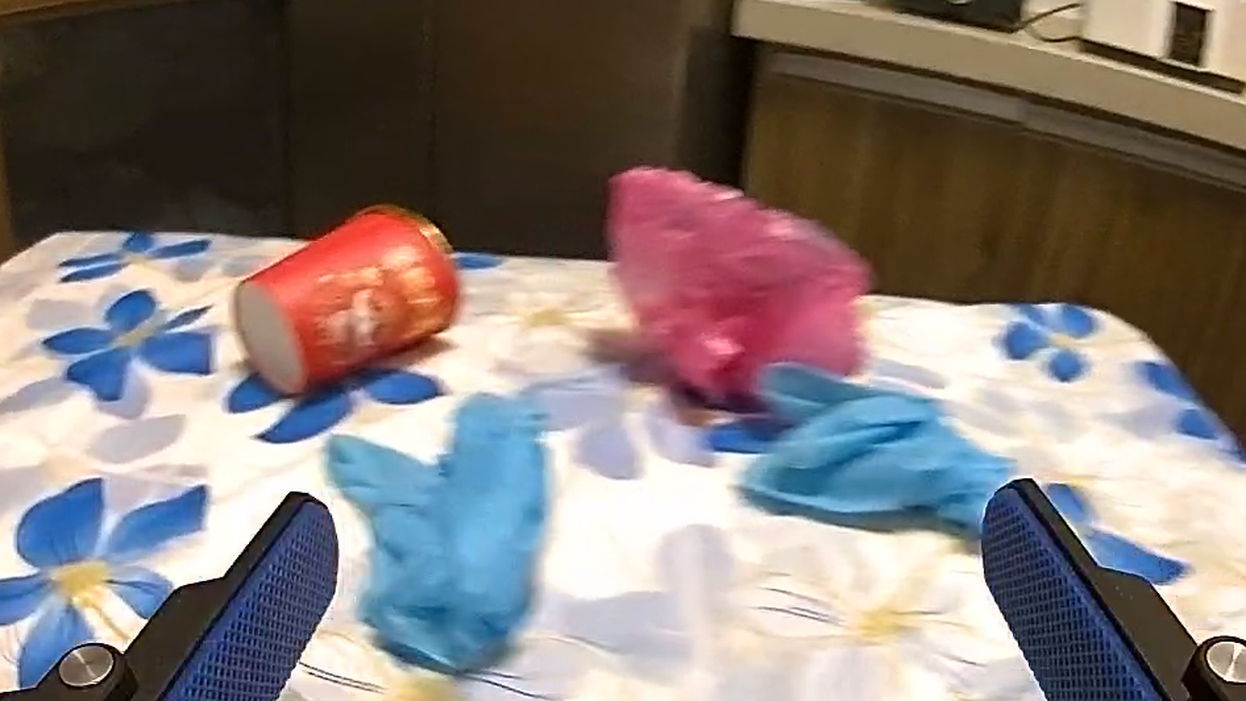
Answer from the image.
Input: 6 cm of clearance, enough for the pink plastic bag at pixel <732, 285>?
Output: no
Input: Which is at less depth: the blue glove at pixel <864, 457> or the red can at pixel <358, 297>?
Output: the blue glove
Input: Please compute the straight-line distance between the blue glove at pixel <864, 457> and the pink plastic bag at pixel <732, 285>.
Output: 9.3 cm
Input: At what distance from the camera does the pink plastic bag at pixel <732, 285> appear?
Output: 32.9 cm
